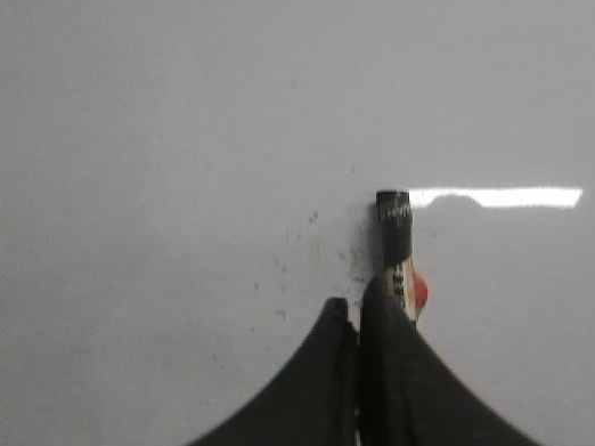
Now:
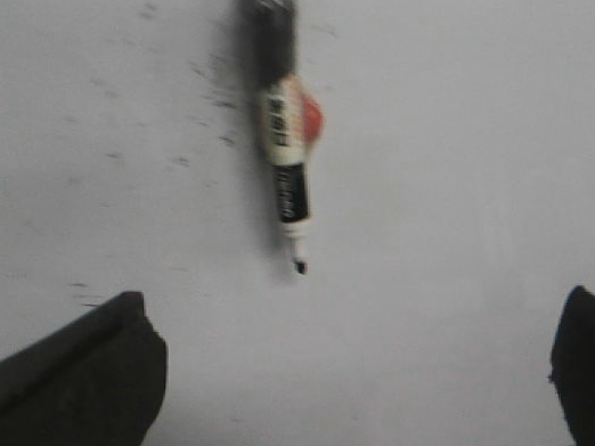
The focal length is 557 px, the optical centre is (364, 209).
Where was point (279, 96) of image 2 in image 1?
[400, 272]
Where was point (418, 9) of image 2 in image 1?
[494, 218]
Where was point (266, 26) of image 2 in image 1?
[393, 227]
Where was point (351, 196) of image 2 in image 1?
[446, 352]
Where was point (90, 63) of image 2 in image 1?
[275, 250]
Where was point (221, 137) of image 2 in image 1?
[355, 302]
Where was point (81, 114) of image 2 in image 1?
[264, 284]
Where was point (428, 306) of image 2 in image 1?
out of view
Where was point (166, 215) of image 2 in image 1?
hidden
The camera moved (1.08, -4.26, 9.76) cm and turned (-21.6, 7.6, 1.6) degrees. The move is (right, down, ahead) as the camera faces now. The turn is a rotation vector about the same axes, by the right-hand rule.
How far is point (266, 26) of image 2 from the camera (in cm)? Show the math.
In image 1: (393, 227)
Lens distortion: small
Corrected for the turn = (393, 227) rotated by (21.6, -7.6, -1.6) degrees = (315, 9)
Parallax in x = 315 - 266 = 49 px
Pixels from centre = 315 - 364 = -49 px
Depth = (focal length * move right - pixels from centre * move ahead) / parallax = (557 * 1.08 - (-49) * 9.76) / 49 = (601.56 - (-478.24)) / 49 = 1079.8 / 49 = 22.0 cm
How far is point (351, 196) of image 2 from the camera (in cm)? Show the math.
In image 1: (446, 352)
Lens distortion: small
Corrected for the turn = (446, 352) rotated by (21.6, -7.6, -1.6) degrees = (371, 137)
Parallax in y = 137 - 196 = -59 px
Pixels from centre = 137 - 209 = -72 px
Depth = (focal length * move down - pixels from centre * move ahead) / parallax = (557 * (-4.26) - (-72) * 9.76) / (-59) = (-2372.82 - (-702.72)) / (-59) = -1670.1 / (-59) = 28.3 cm
